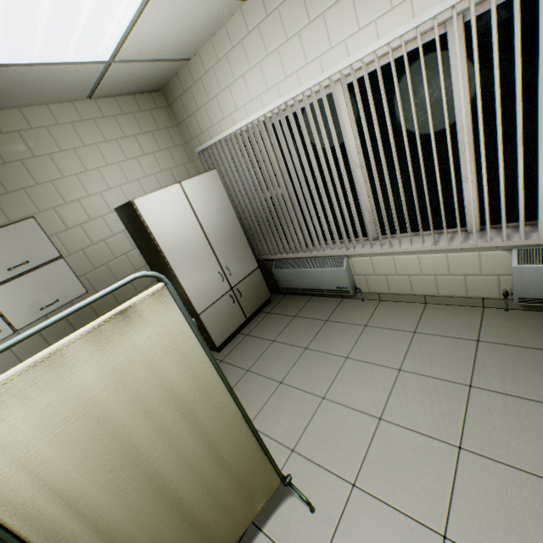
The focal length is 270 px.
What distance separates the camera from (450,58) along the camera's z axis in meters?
2.00

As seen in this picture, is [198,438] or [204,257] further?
[204,257]

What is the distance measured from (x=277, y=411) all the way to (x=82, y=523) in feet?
5.29

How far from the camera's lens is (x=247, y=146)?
3.22 meters

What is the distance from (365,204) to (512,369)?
190 centimetres

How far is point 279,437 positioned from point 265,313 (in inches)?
78.7

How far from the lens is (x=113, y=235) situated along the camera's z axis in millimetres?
3270

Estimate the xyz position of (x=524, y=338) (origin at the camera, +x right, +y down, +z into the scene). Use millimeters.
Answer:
(2044, 544, 2191)

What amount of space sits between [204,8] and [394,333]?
3.44m

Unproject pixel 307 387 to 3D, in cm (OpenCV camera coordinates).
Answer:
(34, 109, 256)

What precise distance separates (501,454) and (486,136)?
2.23 meters

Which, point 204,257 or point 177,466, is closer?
point 177,466

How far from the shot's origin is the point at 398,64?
7.32ft

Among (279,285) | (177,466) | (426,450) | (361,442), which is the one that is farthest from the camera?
(279,285)

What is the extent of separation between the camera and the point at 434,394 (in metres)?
2.06

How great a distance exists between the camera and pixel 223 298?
361 cm

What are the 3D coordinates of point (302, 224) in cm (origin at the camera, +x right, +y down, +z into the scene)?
(38, -58, 335)

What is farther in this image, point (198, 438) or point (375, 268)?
point (375, 268)

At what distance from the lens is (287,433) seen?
2.22 m

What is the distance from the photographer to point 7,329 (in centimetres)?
222

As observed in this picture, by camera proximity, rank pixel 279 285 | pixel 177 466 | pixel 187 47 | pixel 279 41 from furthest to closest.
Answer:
pixel 279 285, pixel 187 47, pixel 279 41, pixel 177 466

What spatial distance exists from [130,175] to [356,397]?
3.56 metres

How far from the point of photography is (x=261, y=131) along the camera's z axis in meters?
2.99
